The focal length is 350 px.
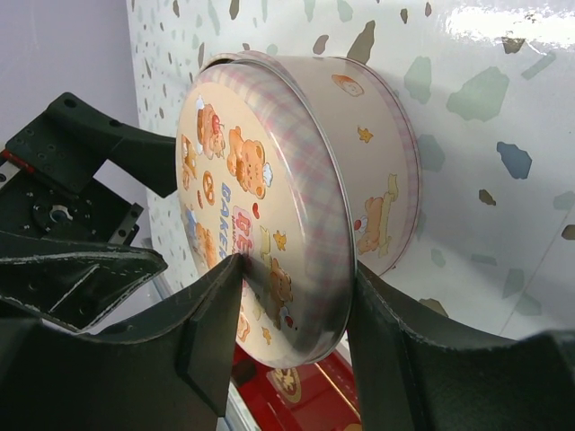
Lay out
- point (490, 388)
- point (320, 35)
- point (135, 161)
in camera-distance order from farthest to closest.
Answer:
point (135, 161), point (320, 35), point (490, 388)

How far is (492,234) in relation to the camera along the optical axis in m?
0.141

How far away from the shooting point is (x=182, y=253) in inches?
21.09

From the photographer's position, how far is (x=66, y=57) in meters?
0.530

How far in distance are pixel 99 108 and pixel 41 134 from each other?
0.404 metres

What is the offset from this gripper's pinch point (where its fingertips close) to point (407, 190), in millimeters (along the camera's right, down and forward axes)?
(50, -31, 4)

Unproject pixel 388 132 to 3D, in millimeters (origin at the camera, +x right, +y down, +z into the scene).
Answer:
(39, -37, 148)

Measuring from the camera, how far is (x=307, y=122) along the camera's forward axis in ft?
0.372

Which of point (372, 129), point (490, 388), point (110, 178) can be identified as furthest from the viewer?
point (110, 178)

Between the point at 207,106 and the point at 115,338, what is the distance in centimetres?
10.3

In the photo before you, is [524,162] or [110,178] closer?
[524,162]

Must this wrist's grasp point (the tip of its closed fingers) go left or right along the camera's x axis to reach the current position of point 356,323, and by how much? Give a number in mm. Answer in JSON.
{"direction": "right", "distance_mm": 22}

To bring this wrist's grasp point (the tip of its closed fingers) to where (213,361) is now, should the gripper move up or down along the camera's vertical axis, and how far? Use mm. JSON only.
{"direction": "down", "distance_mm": 20}

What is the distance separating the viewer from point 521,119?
124mm

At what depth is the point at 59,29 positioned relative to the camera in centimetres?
51.0

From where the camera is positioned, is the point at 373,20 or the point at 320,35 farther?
the point at 320,35

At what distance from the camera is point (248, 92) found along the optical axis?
0.392 feet

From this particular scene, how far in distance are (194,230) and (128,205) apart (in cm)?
12.5

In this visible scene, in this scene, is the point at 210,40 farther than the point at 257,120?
Yes

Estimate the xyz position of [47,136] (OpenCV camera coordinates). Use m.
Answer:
(-0.169, -0.057, 0.238)

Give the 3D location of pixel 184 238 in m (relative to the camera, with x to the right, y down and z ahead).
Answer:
(-0.158, 0.025, 0.508)

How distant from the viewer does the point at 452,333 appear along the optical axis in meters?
0.069

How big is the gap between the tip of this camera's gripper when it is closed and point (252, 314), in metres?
0.028

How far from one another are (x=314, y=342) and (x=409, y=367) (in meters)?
0.062

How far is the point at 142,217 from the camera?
0.726 m

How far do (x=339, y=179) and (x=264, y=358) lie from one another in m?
0.087

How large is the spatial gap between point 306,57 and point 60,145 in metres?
0.189
